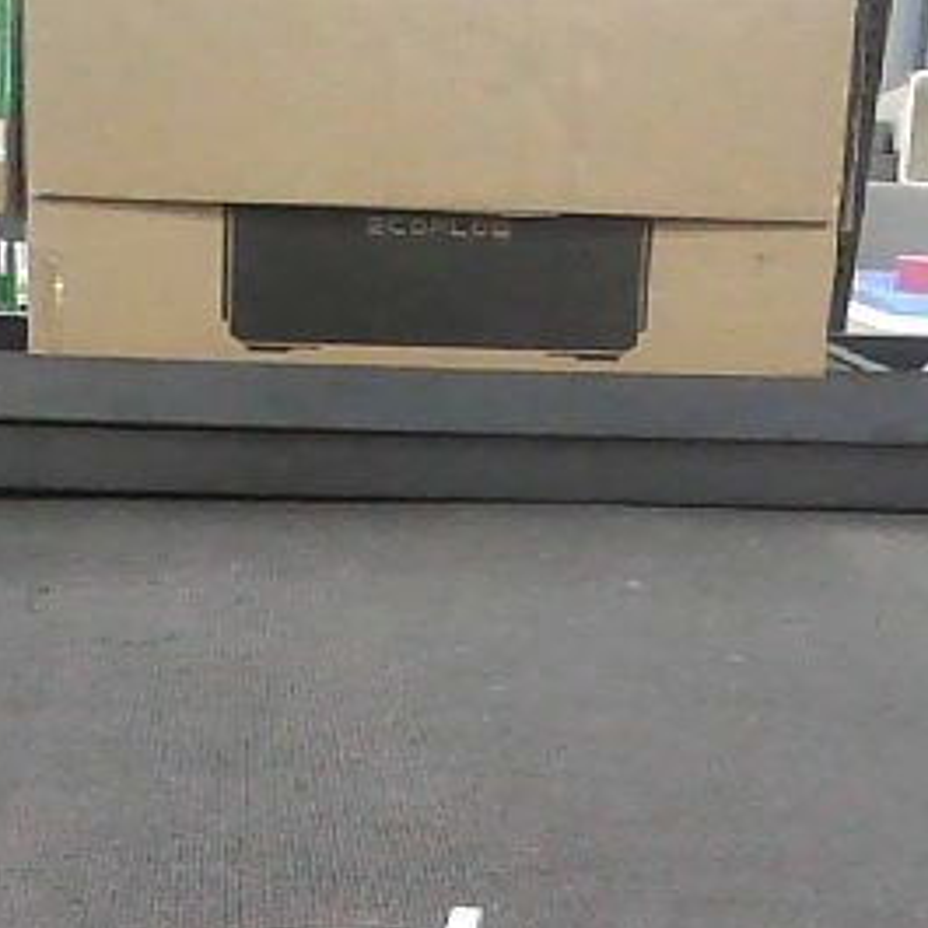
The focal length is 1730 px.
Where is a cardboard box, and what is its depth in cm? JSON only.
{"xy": [439, 166], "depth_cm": 99.1}
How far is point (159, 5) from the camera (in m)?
0.964
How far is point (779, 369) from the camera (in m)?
1.027
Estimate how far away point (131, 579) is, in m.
0.860
